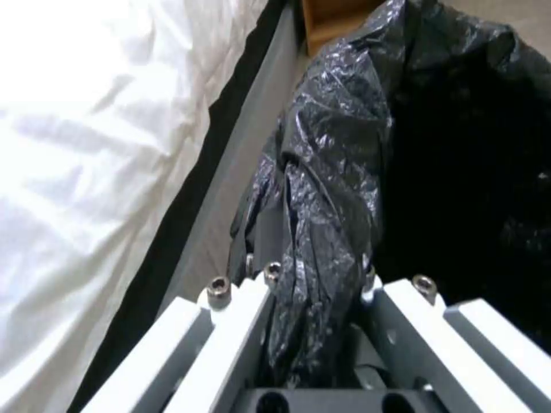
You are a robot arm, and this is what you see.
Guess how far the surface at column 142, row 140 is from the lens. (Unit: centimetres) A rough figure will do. About 37 centimetres.
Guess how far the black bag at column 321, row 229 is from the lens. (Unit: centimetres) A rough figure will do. About 10 centimetres.
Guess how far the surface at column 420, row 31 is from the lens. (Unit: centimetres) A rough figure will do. About 14 centimetres.
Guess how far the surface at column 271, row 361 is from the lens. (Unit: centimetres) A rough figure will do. About 9 centimetres.
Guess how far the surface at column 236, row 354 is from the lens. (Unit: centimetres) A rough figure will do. About 7 centimetres.
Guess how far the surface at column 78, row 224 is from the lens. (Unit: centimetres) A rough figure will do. About 29 centimetres.
